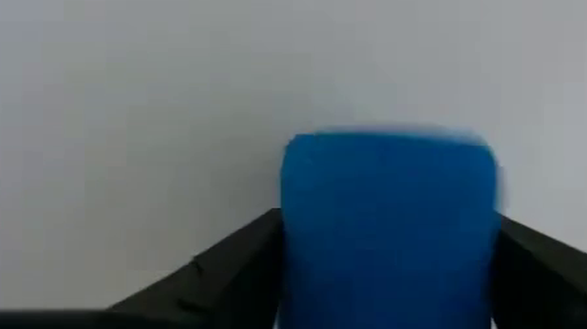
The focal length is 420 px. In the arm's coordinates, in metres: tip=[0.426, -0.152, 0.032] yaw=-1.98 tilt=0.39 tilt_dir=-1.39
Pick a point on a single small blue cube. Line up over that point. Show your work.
Single small blue cube: pixel (388, 251)
Where the gripper would land: (377, 225)
Offset right in the image ≈ -0.009 m, ignoring height (the point only appears right of the landing spot because of the viewpoint)
Offset up in the image ≈ 0.003 m
Image right, in the arm's axes = (cos(yaw), sin(yaw)) = (cos(-1.98), sin(-1.98)) = (-0.398, -0.917)
Image up, in the arm's axes = (-sin(yaw), cos(yaw)) = (0.917, -0.398)
Move = offset right × image right + offset up × image up = -0.009 × (-0.398, -0.917) + 0.003 × (0.917, -0.398) = (0.006, 0.007) m
Goal = tip + move = (0.426, -0.152) + (0.006, 0.007) = (0.432, -0.145) m
Distance to move = √(0.006² + 0.007²) = 0.009 m
Lined up before the move (within 0.02 m)? 0.009 < 0.02, so yes
